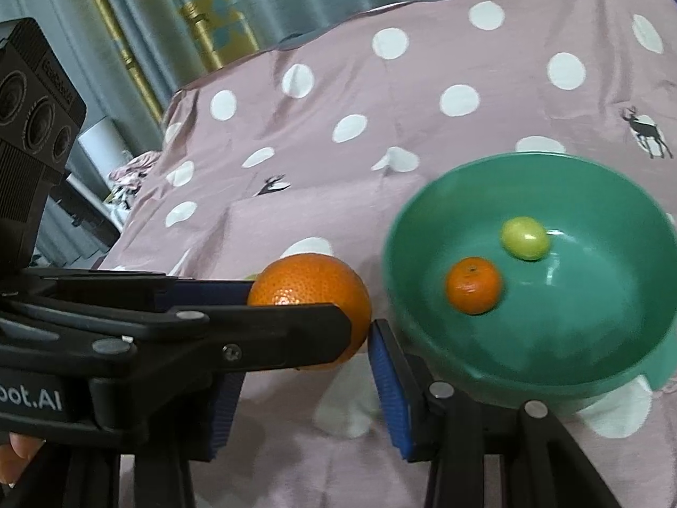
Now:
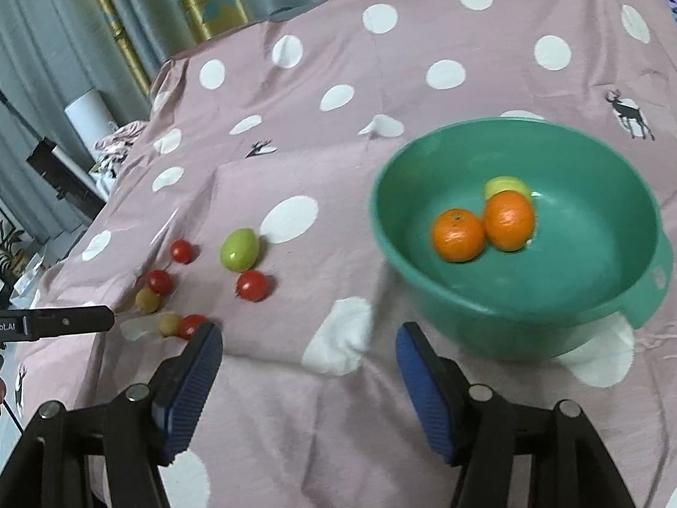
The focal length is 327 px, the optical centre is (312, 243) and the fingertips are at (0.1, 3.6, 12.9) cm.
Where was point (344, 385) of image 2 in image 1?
[354, 446]
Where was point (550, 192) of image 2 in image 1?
[569, 230]
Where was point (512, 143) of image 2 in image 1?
[531, 178]
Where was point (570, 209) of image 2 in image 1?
[590, 247]
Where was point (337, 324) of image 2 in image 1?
[348, 383]
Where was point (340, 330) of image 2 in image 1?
[351, 390]
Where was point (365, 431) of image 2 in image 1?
[375, 490]
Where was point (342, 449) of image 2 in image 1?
[352, 506]
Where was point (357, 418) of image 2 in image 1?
[366, 478]
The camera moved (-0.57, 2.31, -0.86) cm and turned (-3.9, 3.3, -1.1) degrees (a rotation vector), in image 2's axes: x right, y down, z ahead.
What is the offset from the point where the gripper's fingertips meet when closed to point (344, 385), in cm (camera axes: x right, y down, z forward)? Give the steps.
Same point in image 1: (354, 446)
Lens distortion: too large to triangulate
Depth by eye ≈ 17.4 cm
Right of the camera ≈ 1.8 cm
Down from the camera ≈ 8.1 cm
Offset = (right, down, depth) − fingertips = (1.8, 8.1, 17.4) − (0.1, 3.6, 12.9) = (1.7, 4.5, 4.5) cm
Would closing now pinch that exact spot? no
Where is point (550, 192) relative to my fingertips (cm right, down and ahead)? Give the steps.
Same point in image 1: (569, 230)
Lens distortion: too large to triangulate
Depth by eye ≈ 23.2 cm
Right of the camera ≈ 21.1 cm
Down from the camera ≈ -4.6 cm
Offset = (right, down, depth) − fingertips = (21.1, -4.6, 23.2) − (0.1, 3.6, 12.9) = (21.0, -8.2, 10.3) cm
Would closing now pinch that exact spot? no
